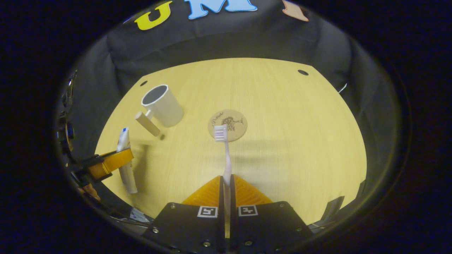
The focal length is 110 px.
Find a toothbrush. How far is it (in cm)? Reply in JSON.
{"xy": [220, 129], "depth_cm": 14.9}
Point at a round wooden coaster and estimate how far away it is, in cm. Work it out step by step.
Position in the image: (228, 116)
Edges: (209, 120), (246, 130)
Span in pixels = √((246 − 209)² + (130 − 120)²) = 38 px
True span ≈ 8.9 cm
Depth = focal length × true span / span in pixels = 110 × 8.9 / 38 = 25.8 cm
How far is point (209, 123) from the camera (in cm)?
26.1
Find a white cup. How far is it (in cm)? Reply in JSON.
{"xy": [159, 101], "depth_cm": 19.5}
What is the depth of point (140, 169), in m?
0.213
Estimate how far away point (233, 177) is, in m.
0.138
